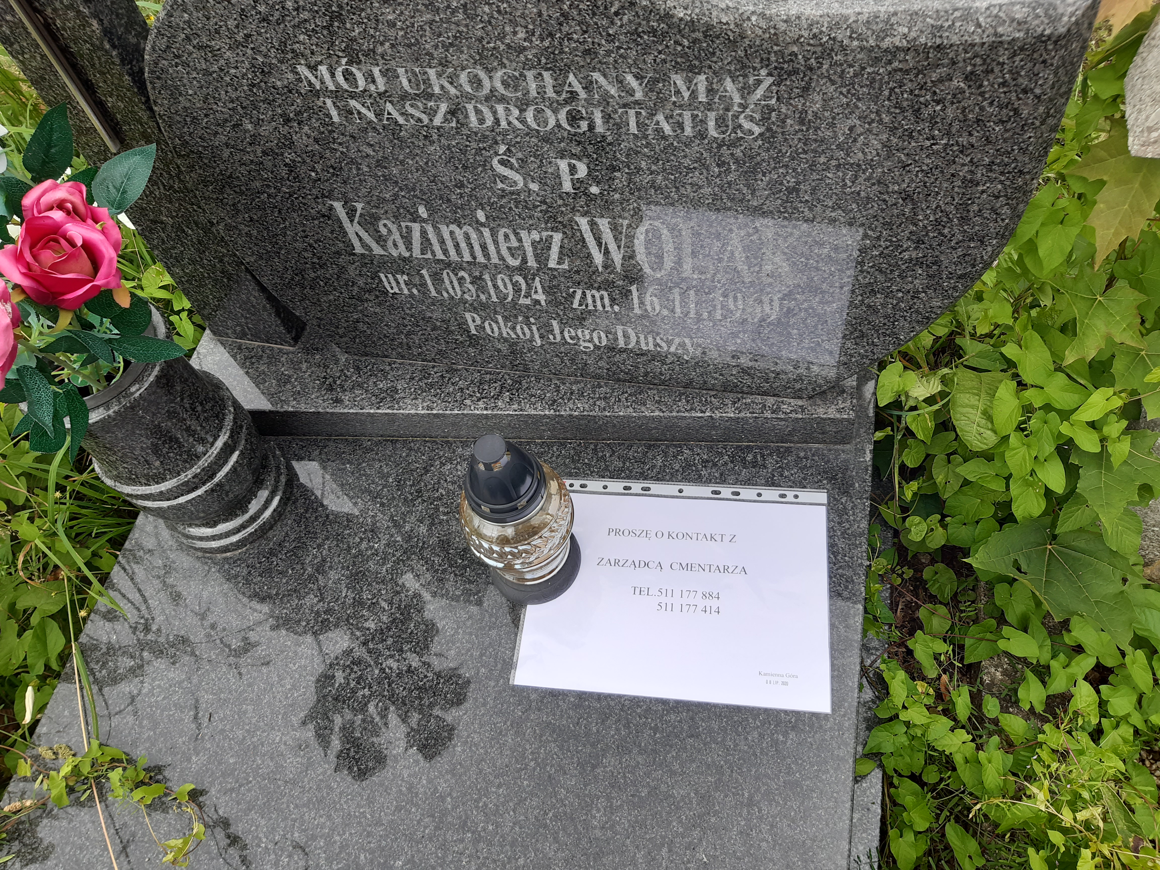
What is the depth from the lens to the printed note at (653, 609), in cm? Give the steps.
Edges: (524, 613), (827, 611)
True span across the view ≈ 30.6 cm
Apparent span = √((827 − 524)² + (613 − 611)²) = 303 px
Focal length ≈ 870 px
Depth = focal length × true span ÷ apparent span = 870 × 30.6 ÷ 303 = 87.9 cm
